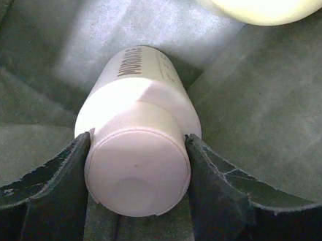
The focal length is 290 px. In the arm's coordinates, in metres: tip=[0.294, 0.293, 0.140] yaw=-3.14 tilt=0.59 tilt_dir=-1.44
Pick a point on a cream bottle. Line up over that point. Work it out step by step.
Cream bottle: at (131, 93)
Going straight down, the gripper lands at: (138, 143)
Gap right in the image ≈ -0.004 m
Gap up in the image ≈ 0.027 m
Image right, in the arm's axes = (cos(yaw), sin(yaw)) = (cos(-3.14), sin(-3.14)) = (-1.000, -0.002)
Image up, in the arm's axes = (-sin(yaw), cos(yaw)) = (0.002, -1.000)
Move = gap right × image right + gap up × image up = -0.004 × (-1.000, -0.002) + 0.027 × (0.002, -1.000) = (0.004, -0.027) m
New position = tip + move = (0.294, 0.293) + (0.004, -0.027) = (0.298, 0.266) m
Length of the move = √(0.004² + (-0.027)²) = 0.027 m
Lined up to begin with (within 0.02 m)? 0.027 ≥ 0.02, so no
